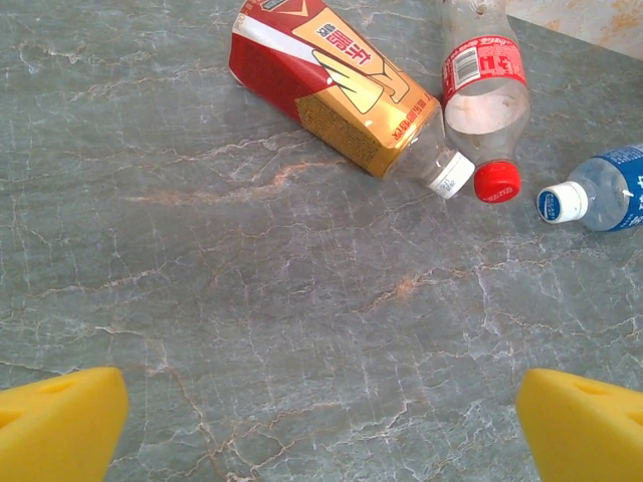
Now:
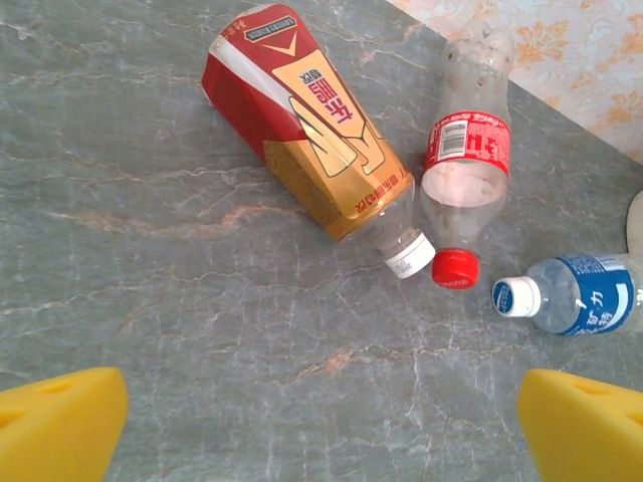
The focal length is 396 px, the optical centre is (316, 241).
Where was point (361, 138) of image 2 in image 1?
[383, 73]
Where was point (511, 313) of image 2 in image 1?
[561, 218]
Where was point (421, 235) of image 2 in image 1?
[457, 153]
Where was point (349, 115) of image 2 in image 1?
[367, 57]
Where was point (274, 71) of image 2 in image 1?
[294, 31]
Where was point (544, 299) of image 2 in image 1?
[590, 198]
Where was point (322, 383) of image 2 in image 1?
[396, 307]
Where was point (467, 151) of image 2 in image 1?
[482, 72]
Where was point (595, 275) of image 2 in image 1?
[636, 161]
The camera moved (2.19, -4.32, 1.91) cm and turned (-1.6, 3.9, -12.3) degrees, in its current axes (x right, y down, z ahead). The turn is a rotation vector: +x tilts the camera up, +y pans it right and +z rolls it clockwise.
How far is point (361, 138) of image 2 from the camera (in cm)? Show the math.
In image 1: (383, 73)
Lens distortion: small
Without the rotation = (383, 73) rotated by (1.6, -3.9, 12.3) degrees = (392, 77)
Parallax in y = 77 - 138 = -61 px
Pixels from centre = 77 - 241 = -164 px
Depth = (focal length * move down - pixels from centre * move ahead) / parallax = (396 * (-4.32) - (-164) * 1.91) / (-61) = (-1710.72 - (-313.24)) / (-61) = -1397.48 / (-61) = 22.9 cm
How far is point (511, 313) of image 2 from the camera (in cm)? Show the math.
In image 1: (561, 218)
Lens distortion: small
Without the rotation = (561, 218) rotated by (1.6, -3.9, 12.3) degrees = (526, 256)
Parallax in y = 256 - 313 = -57 px
Pixels from centre = 256 - 241 = 15 px
Depth = (focal length * move down - pixels from centre * move ahead) / parallax = (396 * (-4.32) - 15 * 1.91) / (-57) = (-1710.72 - 28.65) / (-57) = -1739.37 / (-57) = 30.5 cm
